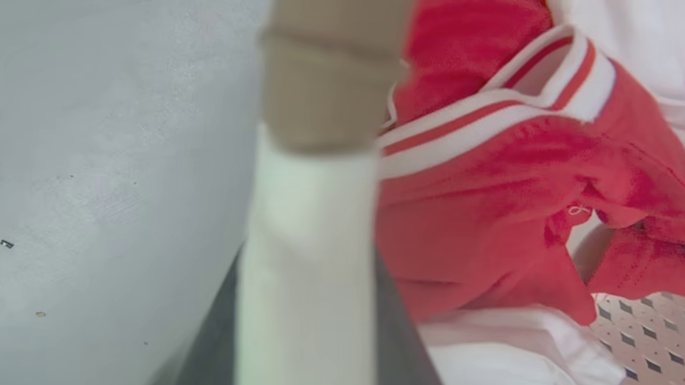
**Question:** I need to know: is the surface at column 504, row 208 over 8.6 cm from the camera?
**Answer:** yes

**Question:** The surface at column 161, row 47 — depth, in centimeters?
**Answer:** 37.0 cm

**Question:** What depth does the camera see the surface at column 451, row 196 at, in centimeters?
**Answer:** 16.5 cm

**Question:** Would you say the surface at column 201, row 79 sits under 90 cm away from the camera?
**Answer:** yes

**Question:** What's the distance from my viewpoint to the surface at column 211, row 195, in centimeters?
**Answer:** 39.9 cm

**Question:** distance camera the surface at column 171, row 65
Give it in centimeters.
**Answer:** 37.4 cm

